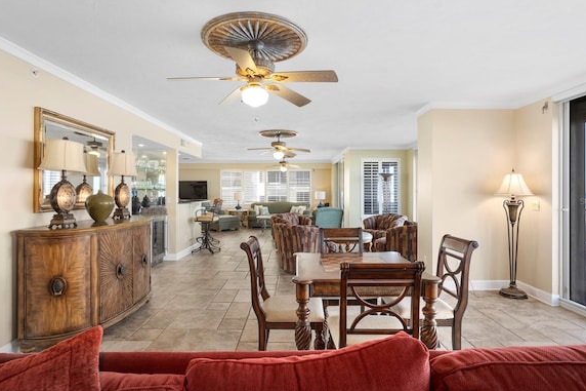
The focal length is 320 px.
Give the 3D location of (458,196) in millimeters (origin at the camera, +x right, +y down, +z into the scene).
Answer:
(2270, 17, 4433)

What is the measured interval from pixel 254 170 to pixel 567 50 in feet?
34.6

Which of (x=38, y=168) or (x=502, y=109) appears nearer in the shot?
(x=38, y=168)

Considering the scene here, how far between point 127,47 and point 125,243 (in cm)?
184

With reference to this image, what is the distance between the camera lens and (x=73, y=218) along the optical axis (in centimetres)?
287

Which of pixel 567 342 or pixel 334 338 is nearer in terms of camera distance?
pixel 334 338

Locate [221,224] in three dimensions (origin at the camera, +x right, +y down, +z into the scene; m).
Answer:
(-2.39, 0.97, 10.68)

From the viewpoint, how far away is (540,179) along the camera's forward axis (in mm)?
4002

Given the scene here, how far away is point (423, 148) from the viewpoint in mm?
4805

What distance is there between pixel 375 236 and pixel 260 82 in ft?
13.5

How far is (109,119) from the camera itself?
13.0 feet

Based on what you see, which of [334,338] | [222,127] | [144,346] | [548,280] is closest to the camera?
[334,338]

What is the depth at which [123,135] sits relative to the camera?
431 centimetres

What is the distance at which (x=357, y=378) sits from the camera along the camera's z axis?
0.83 m

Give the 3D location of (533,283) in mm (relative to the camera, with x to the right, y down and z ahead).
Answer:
(3089, 1136, 4146)

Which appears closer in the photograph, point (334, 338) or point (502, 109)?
point (334, 338)

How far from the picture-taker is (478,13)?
7.27 ft

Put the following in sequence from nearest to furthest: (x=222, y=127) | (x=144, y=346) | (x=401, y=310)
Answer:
1. (x=401, y=310)
2. (x=144, y=346)
3. (x=222, y=127)

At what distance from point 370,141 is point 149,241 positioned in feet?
18.1

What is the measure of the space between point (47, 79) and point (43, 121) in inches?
16.6

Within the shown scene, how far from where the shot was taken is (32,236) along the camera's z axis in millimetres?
2562

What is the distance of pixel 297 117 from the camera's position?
5.25m

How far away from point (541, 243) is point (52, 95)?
5.67 m
